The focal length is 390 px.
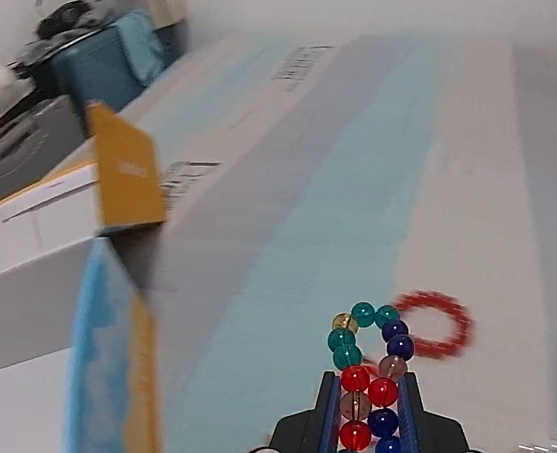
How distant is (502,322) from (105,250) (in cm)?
35.2

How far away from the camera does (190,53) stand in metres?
1.235

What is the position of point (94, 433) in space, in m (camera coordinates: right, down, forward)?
(-0.124, 0.119, 0.203)

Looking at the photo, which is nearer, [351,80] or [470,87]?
[470,87]

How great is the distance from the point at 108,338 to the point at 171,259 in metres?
0.195

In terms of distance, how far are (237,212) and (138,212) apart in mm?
137

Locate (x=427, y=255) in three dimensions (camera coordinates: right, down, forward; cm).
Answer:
(15.3, 2.8, 38.3)

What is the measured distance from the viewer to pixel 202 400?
12.01 inches

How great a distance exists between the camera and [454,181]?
487mm

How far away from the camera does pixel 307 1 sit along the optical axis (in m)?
1.085

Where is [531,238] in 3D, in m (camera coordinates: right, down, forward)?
(0.279, 0.005, 0.374)

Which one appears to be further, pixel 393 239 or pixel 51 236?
pixel 51 236

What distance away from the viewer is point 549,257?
0.343 meters

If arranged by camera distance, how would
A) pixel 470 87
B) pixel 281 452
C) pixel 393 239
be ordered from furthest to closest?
pixel 470 87 > pixel 393 239 > pixel 281 452

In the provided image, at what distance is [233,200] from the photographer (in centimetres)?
54.1

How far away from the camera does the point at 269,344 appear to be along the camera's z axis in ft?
1.099

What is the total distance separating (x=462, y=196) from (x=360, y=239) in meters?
0.153

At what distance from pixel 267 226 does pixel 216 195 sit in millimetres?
125

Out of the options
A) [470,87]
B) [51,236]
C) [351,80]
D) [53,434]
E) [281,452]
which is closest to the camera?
[281,452]

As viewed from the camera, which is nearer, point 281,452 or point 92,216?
point 281,452

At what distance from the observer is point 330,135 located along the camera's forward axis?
65.1cm

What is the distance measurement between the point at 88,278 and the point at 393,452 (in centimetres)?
26.1

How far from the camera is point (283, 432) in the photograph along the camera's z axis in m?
0.086
